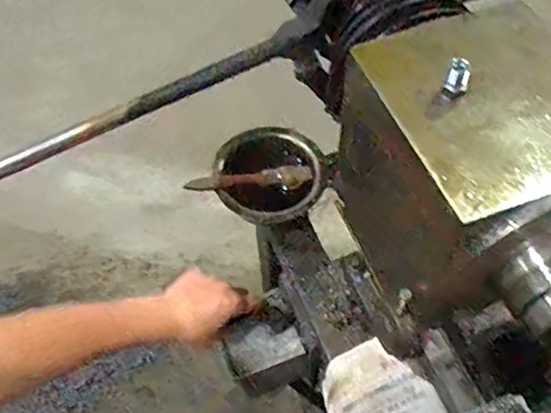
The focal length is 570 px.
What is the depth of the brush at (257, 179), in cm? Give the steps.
Edges: (190, 181), (313, 177)
Real size across the line of sight ≈ 14.5 cm
Size in pixels = √((313 - 190)² + (181 - 177)²) = 123 px
Depth = focal length · real size / size in pixels = 570 · 14.5 / 123 = 67.2 cm
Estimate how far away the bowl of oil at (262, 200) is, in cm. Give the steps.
Edges: (211, 172), (325, 172)
Real size across the line of sight ≈ 13.7 cm
Size in pixels = 325 - 211 = 114 px
Depth = focal length · real size / size in pixels = 570 · 13.7 / 114 = 68.5 cm
